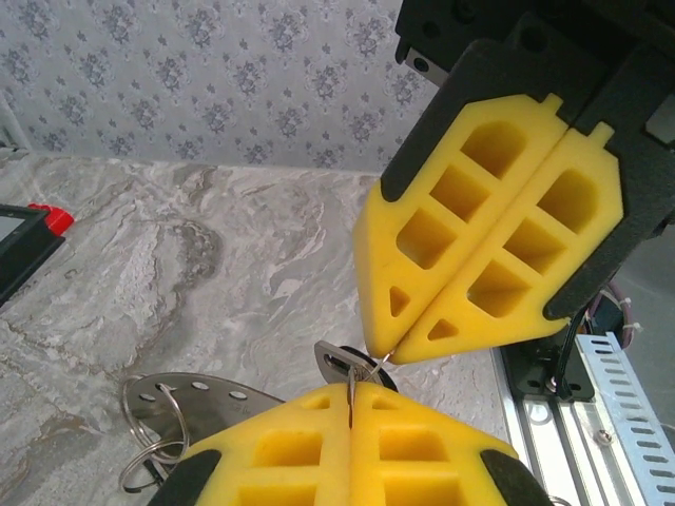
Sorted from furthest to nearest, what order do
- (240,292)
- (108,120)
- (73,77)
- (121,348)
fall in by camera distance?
(108,120) → (73,77) → (240,292) → (121,348)

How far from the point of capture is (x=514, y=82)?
0.270 ft

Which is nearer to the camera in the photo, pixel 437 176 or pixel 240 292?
pixel 437 176

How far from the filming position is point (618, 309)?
1.407 feet

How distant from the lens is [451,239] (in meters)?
0.09

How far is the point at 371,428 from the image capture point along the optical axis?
0.230ft

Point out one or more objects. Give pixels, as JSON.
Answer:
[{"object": "silver key", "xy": [335, 361]}, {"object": "keyring", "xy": [380, 365]}]

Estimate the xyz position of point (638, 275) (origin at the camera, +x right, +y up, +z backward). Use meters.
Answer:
(0.337, -0.025, -0.466)

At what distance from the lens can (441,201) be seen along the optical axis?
0.310 ft

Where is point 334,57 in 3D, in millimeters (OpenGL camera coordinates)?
(-11, 274, -574)

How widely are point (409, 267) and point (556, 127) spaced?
0.04 meters

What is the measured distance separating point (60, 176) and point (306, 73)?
37.5 centimetres

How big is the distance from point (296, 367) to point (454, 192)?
12.15 inches

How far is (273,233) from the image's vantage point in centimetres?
50.0

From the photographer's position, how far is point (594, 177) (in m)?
0.08

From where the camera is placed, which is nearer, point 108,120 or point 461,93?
point 461,93

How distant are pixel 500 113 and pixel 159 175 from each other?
58.3 cm

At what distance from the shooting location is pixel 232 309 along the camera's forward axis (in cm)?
41.3
